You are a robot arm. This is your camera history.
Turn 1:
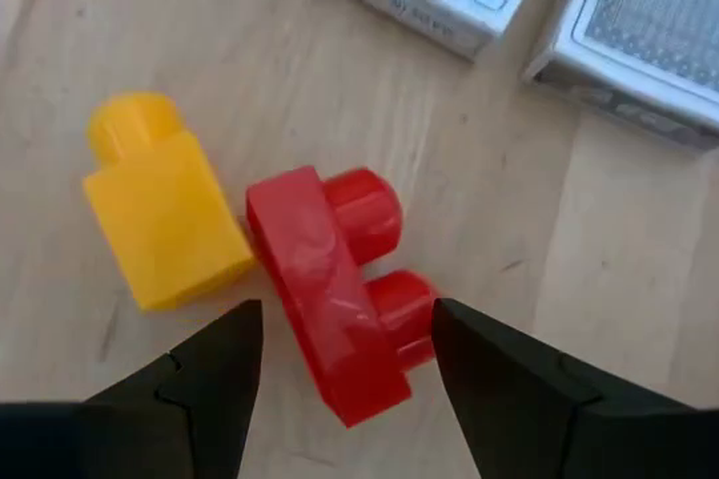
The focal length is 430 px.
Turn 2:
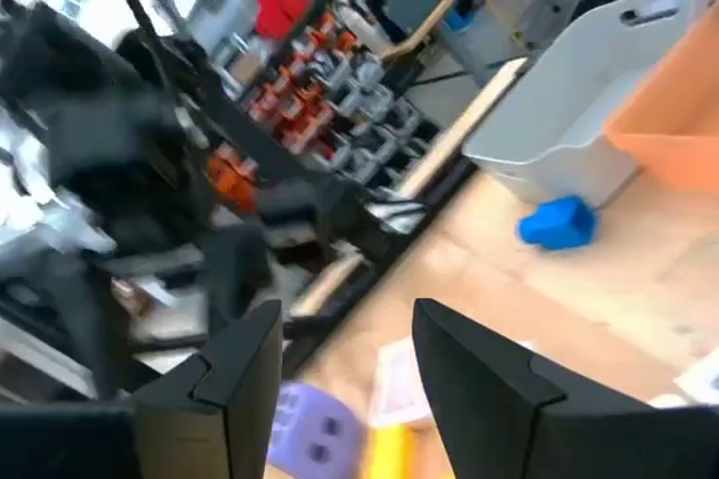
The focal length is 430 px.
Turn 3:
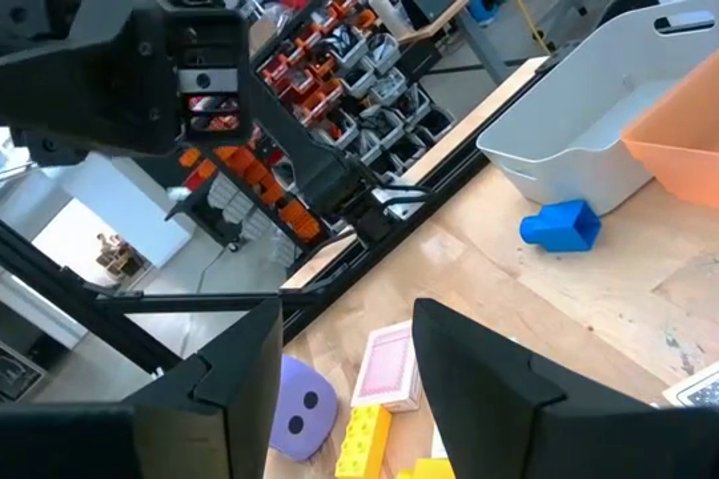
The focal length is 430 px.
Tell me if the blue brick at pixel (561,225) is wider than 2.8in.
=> no
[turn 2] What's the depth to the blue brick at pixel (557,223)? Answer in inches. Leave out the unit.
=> 14.3
